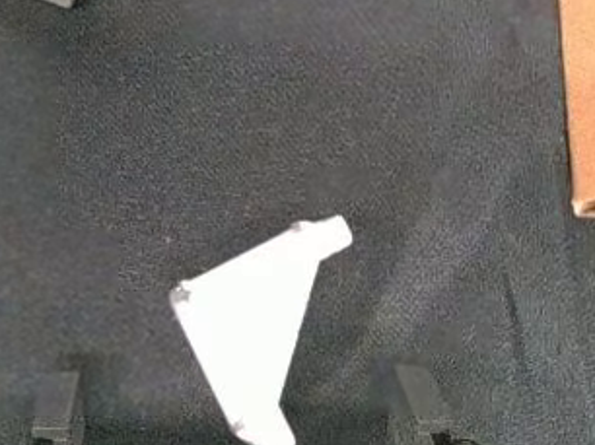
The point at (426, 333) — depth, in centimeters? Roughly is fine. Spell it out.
twenty-two centimetres
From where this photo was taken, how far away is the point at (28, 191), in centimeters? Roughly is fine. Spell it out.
nineteen centimetres
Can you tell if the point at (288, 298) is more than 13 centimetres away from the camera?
yes
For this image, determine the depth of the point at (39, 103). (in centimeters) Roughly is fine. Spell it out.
nineteen centimetres
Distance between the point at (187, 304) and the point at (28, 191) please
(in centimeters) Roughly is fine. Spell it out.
five centimetres
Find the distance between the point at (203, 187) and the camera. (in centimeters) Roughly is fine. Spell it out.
twenty centimetres
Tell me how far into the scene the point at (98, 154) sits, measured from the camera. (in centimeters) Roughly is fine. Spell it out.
nineteen centimetres
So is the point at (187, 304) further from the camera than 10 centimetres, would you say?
yes
